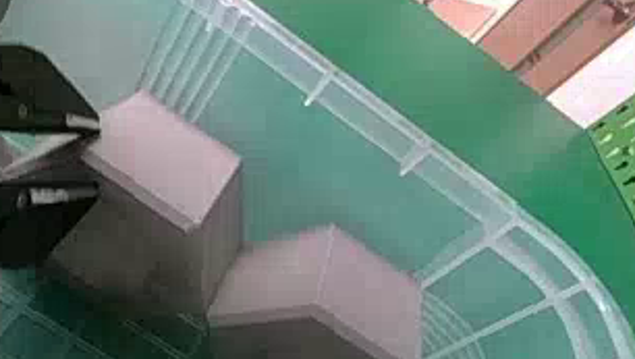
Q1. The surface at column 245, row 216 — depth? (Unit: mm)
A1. 215 millimeters.

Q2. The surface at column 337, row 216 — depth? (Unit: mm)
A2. 204 millimeters.

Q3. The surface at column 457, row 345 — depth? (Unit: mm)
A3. 226 millimeters.

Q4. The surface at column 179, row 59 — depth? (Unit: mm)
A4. 179 millimeters.

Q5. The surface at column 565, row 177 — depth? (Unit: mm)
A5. 742 millimeters.

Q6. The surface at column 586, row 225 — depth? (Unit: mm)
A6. 663 millimeters.

